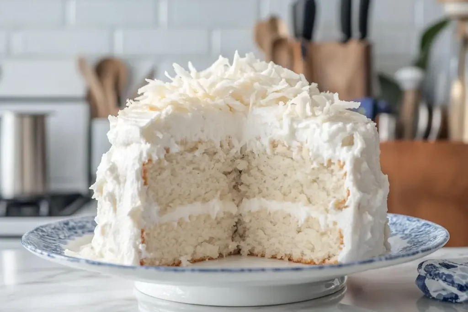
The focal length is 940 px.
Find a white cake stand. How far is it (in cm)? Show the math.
Pixel: (234, 269)
Opposite edges: (28, 250), (447, 240)
Size in pixels = √((447 − 28)² + (250 − 240)²) = 419 px
Physical size ≈ 30.6 cm
Depth = focal length × physical size ÷ size in pixels = 940 × 30.6 ÷ 419 = 68.6 cm
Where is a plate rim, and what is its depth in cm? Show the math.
Pixel: (204, 269)
Opposite edges: (27, 249), (447, 239)
Size in pixels = √((447 − 27)² + (249 − 239)²) = 420 px
Physical size ≈ 29.7 cm
Depth = focal length × physical size ÷ size in pixels = 940 × 29.7 ÷ 420 = 66.5 cm
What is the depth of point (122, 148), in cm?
75.4
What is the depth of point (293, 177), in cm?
80.0
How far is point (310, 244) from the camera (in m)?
0.792
